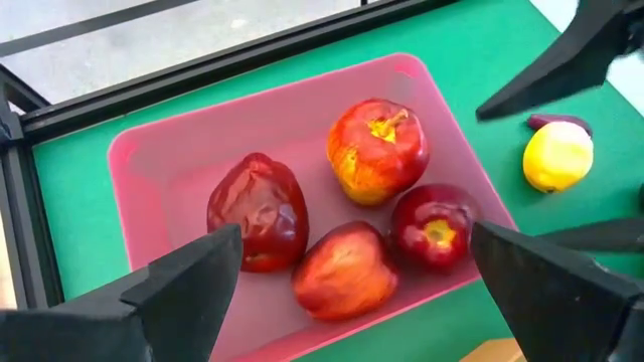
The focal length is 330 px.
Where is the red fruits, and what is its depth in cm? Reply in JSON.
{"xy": [377, 151], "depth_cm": 22.8}
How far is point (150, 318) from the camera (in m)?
0.061
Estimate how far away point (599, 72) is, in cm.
17.8
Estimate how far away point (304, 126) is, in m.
0.310
